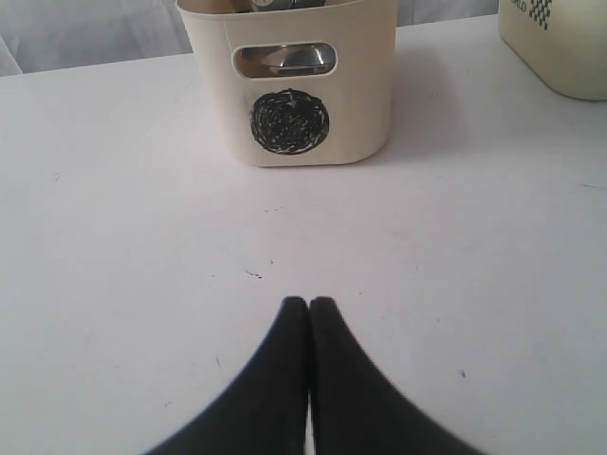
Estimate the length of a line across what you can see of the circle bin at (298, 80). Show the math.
Actual span ~ 15.4 cm
Edges: (206, 83), (391, 83)
Apparent span = 391 - 206 = 185 px
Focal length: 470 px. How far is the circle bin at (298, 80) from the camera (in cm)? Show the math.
Distance = focal length * actual span / apparent span = 470 * 15.4 / 185 = 39.1 cm
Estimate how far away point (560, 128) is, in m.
0.434
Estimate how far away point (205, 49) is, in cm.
35.8
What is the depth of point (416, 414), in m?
0.070
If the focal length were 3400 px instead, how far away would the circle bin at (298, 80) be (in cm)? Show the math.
Distance = focal length * actual span / apparent span = 3400 * 15.4 / 185 = 283.0 cm
